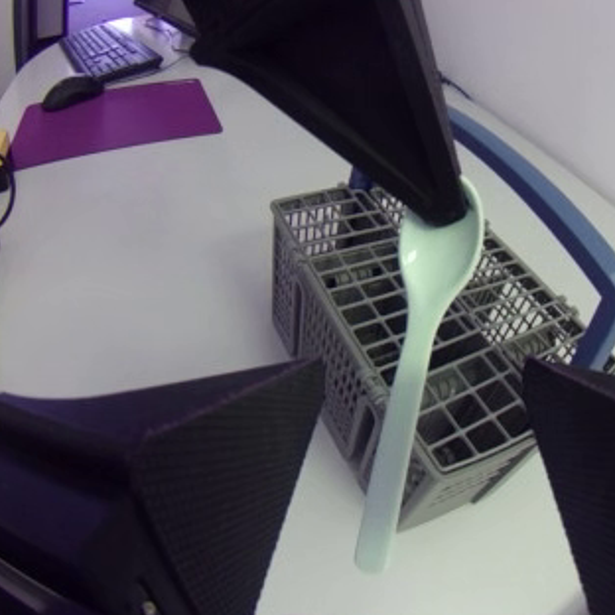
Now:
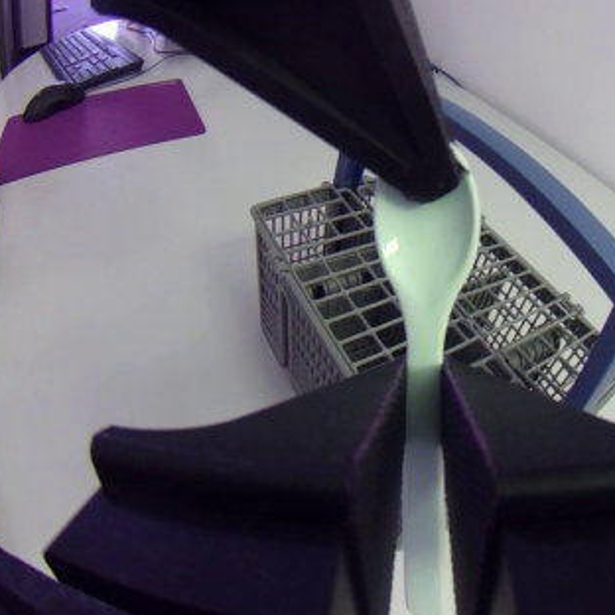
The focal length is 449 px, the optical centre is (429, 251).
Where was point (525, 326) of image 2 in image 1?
[523, 324]
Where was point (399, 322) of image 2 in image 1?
[405, 313]
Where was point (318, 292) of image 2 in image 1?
[330, 283]
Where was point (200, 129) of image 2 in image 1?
[216, 128]
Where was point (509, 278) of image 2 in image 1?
[510, 280]
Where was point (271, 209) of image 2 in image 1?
[289, 205]
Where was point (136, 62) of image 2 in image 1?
[155, 59]
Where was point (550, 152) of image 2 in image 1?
[556, 168]
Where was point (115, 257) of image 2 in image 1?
[131, 245]
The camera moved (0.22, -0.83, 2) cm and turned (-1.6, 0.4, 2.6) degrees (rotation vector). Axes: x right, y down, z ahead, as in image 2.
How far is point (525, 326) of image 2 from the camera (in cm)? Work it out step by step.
In image 1: (523, 324)
Lens distortion: small
Corrected for the turn = (523, 324) rotated by (1.6, -0.4, -2.6) degrees = (522, 307)
Parallax in y = 307 - 326 = -19 px
Pixels from centre = 307 - 251 = 56 px
Depth = (focal length · move down - pixels from centre · move ahead) / parallax = (449 · (-0.83) - 56 · 2) / (-19) = (-372.67 - 112) / (-19) = -484.67 / (-19) = 25.5 cm
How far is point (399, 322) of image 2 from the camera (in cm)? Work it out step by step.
In image 1: (405, 313)
Lens distortion: small
Corrected for the turn = (405, 313) rotated by (1.6, -0.4, -2.6) degrees = (404, 301)
Parallax in y = 301 - 322 = -21 px
Pixels from centre = 301 - 251 = 50 px
Depth = (focal length · move down - pixels from centre · move ahead) / parallax = (449 · (-0.83) - 50 · 2) / (-21) = (-372.67 - 100) / (-21) = -472.67 / (-21) = 22.5 cm
